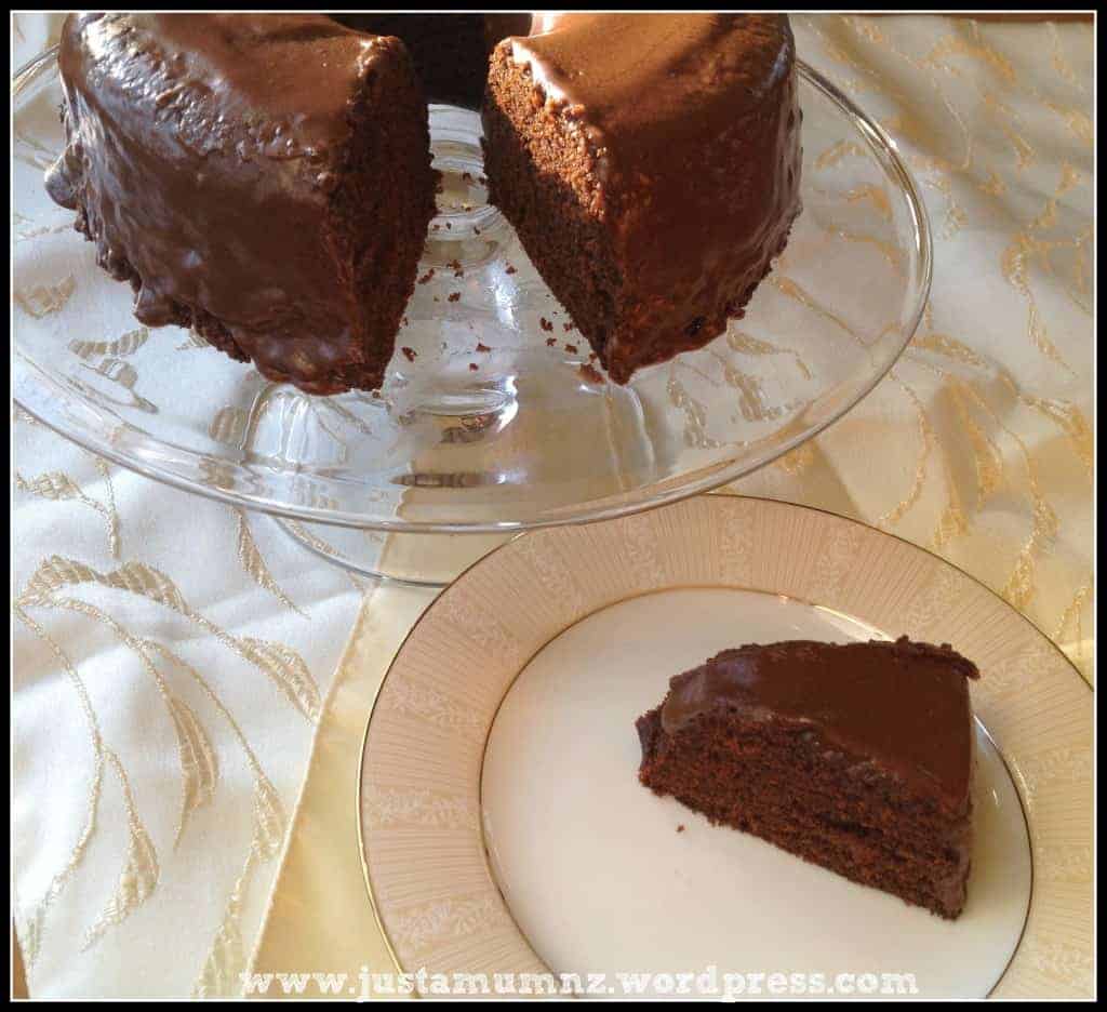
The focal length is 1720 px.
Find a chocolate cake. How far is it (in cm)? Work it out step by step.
Position in the image: (346, 174)
Endpoints: (47, 174), (794, 169)
Span in pixels = √((794 − 47)² + (174 − 169)²) = 747 px
Actual span ≈ 22.6 cm
Distance from the camera = focal length × actual span ÷ span in pixels = 1720 × 22.6 ÷ 747 = 52.0 cm
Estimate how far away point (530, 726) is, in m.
0.524
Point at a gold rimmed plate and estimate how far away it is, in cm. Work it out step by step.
Position in the image: (652, 873)
Endpoints: (364, 750), (1090, 800)
Span in pixels = √((1090 − 364)² + (800 − 750)²) = 728 px
Actual span ≈ 21.7 cm
Distance from the camera = focal length × actual span ÷ span in pixels = 1720 × 21.7 ÷ 728 = 51.3 cm
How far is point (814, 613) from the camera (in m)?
0.553
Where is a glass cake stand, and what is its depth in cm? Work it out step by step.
Position in the image: (477, 363)
Endpoints: (18, 397), (916, 323)
Span in pixels = √((916 − 18)² + (397 − 323)²) = 901 px
Actual span ≈ 29.8 cm
Distance from the camera = focal length × actual span ÷ span in pixels = 1720 × 29.8 ÷ 901 = 56.9 cm
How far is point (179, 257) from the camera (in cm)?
51.5
